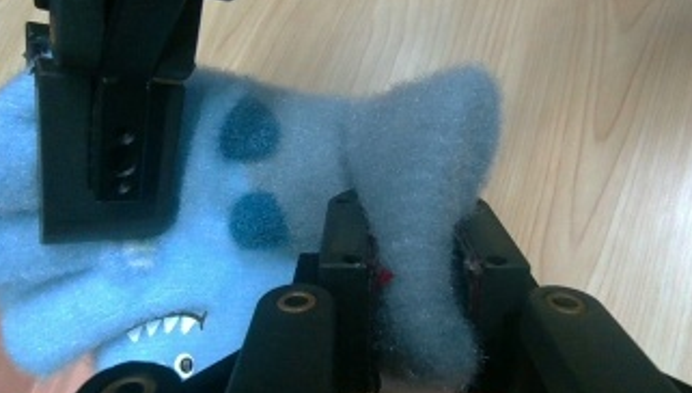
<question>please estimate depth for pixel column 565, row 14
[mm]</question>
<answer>about 234 mm</answer>
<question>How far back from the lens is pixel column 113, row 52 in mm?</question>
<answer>about 81 mm</answer>
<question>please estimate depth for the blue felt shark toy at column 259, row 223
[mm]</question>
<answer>about 101 mm</answer>
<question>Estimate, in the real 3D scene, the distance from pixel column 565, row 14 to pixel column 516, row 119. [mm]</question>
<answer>about 62 mm</answer>
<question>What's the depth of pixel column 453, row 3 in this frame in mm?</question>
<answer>about 257 mm</answer>
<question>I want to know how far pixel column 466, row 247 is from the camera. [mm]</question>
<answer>about 82 mm</answer>
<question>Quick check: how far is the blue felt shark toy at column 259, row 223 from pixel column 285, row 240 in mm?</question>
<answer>about 7 mm</answer>
